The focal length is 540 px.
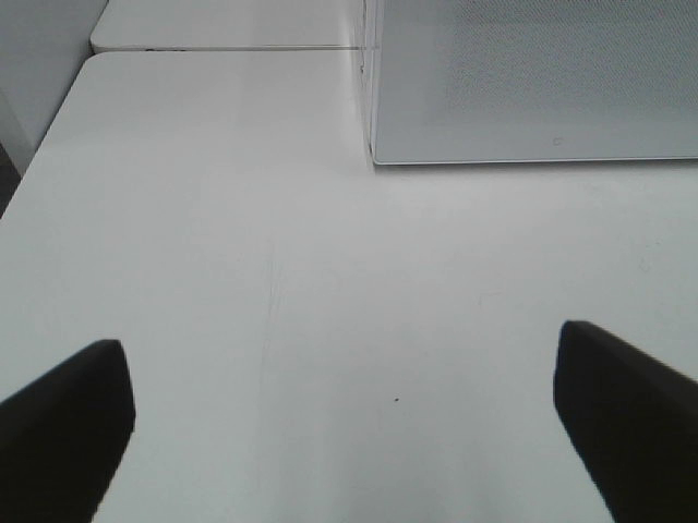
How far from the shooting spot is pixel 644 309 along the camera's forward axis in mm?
424

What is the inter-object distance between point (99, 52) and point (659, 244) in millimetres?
689

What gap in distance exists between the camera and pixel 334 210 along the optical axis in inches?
19.83

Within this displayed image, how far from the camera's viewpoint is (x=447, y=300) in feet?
1.423

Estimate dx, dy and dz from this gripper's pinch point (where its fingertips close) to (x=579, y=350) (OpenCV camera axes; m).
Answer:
(0.047, -0.009, -0.010)

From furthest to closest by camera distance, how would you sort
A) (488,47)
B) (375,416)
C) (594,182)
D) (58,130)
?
(58,130), (594,182), (488,47), (375,416)

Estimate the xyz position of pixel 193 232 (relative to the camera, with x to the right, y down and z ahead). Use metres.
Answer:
(-0.139, -0.005, 0.489)

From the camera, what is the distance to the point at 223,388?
38.5 centimetres

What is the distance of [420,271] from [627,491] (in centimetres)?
35.7

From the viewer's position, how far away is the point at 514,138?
510 millimetres

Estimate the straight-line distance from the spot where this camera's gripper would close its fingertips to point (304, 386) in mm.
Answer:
277

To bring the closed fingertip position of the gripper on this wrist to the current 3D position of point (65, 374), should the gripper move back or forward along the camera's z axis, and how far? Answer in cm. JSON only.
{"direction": "back", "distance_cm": 2.1}

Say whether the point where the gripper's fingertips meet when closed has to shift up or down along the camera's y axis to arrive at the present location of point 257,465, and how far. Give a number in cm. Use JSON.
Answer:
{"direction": "down", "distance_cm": 11.5}

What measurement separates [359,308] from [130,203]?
249 millimetres

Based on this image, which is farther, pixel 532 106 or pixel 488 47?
pixel 532 106

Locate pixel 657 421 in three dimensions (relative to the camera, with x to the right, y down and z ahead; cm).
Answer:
(5.0, 3.0, 8.8)

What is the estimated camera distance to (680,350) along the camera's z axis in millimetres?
400

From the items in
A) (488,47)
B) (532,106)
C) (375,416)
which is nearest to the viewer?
(375,416)

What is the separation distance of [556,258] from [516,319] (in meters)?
0.077

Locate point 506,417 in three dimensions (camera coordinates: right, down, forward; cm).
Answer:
(10.8, 12.3, 36.8)

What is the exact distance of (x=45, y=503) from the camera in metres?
0.089

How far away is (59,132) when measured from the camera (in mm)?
592

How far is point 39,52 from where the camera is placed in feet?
1.936

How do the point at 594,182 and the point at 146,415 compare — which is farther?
the point at 594,182

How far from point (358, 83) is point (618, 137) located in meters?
0.292

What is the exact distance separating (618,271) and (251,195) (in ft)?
1.091
